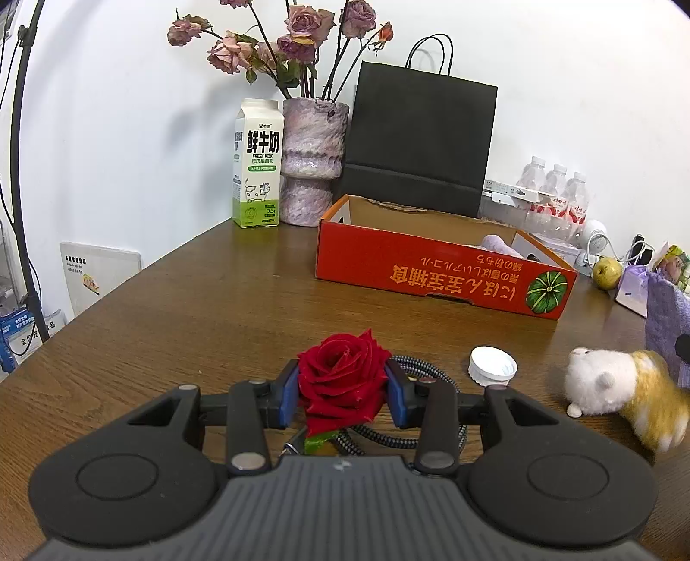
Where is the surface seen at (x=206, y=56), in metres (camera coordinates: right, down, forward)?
(-0.318, -0.537, 0.555)

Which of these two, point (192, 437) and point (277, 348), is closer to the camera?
point (192, 437)

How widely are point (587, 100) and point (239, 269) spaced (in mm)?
823

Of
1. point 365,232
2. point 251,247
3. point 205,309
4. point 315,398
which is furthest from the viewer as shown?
point 251,247

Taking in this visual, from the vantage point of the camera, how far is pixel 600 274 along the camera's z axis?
503 mm

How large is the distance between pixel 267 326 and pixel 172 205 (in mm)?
619

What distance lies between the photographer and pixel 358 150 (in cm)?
52.6

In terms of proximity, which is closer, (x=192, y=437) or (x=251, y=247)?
(x=192, y=437)

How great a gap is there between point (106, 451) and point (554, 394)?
293 mm

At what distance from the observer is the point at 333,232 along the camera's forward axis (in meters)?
0.347

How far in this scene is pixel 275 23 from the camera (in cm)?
51.7

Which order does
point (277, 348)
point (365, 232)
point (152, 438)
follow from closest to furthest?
point (152, 438) → point (277, 348) → point (365, 232)

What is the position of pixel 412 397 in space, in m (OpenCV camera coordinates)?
(0.024, 0.038, 0.106)

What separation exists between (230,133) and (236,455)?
726 mm

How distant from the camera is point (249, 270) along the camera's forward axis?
380 mm

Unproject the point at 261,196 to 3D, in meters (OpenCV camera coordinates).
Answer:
(-0.142, -0.159, 0.535)

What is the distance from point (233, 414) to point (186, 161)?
759mm

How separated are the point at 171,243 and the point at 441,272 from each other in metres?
0.701

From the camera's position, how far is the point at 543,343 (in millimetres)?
297

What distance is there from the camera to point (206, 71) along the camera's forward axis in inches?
22.52

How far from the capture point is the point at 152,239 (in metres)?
0.755

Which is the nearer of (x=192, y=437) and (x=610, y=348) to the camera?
(x=192, y=437)

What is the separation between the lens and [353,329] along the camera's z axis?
0.287 meters
